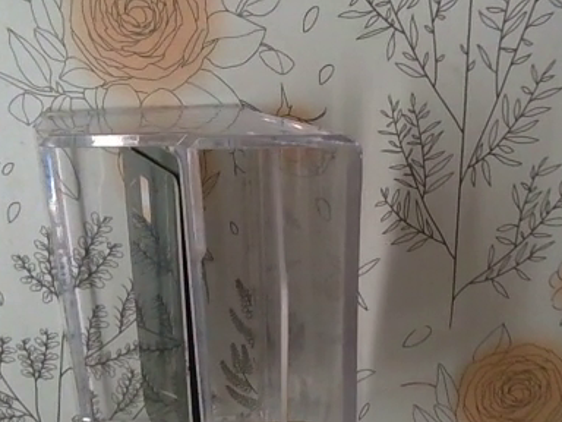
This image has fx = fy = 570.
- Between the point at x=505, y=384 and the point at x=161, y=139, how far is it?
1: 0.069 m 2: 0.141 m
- 2
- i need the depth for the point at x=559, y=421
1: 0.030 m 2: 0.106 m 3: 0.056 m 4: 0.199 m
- 4
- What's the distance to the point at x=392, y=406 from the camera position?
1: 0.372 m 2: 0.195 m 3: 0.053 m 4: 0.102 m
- 2
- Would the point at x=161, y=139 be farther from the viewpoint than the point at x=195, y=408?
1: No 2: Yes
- 1
